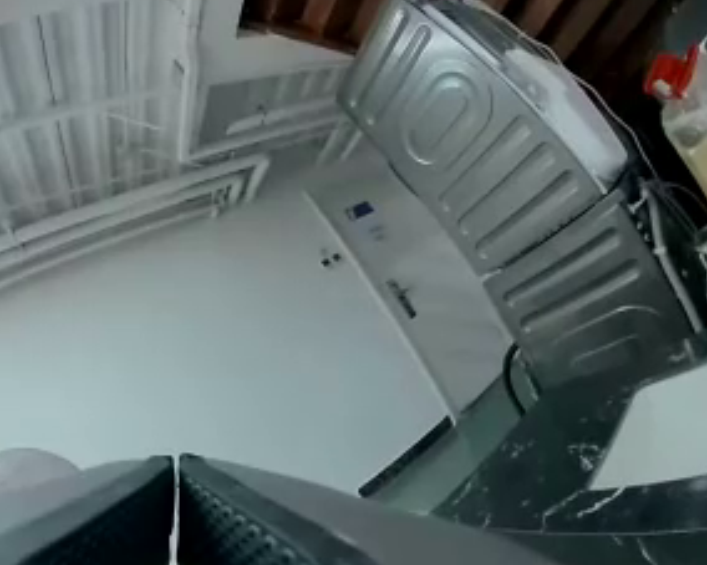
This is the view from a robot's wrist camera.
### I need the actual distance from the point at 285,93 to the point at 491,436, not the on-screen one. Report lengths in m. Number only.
2.958

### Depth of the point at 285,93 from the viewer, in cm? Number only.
246.3

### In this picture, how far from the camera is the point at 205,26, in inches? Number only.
54.3

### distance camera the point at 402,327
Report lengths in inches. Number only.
118.4

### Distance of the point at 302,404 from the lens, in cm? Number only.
237.7

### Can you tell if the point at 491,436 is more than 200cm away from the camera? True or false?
True.

